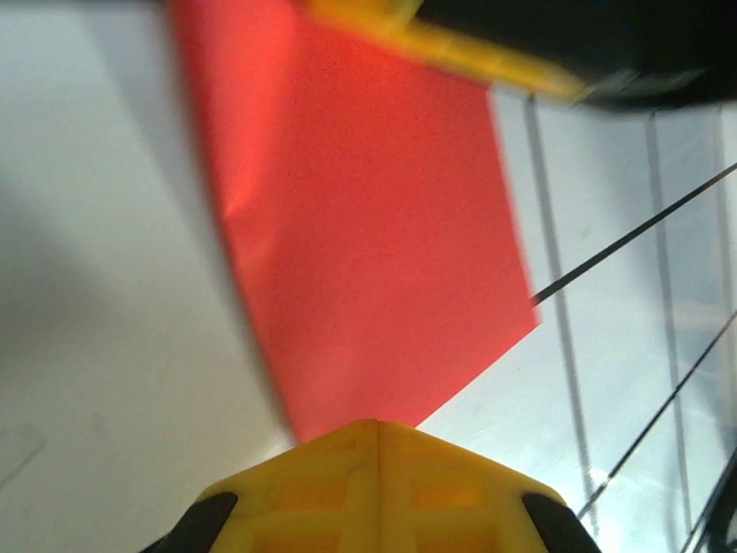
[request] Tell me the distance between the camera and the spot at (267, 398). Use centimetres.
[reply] 10.1 centimeters.
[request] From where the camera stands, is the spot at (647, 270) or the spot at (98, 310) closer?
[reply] The spot at (98, 310).
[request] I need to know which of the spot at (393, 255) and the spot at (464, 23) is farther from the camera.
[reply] The spot at (393, 255).
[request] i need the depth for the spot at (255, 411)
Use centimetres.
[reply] 9.9 centimeters.
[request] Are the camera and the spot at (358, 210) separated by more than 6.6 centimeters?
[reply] Yep.
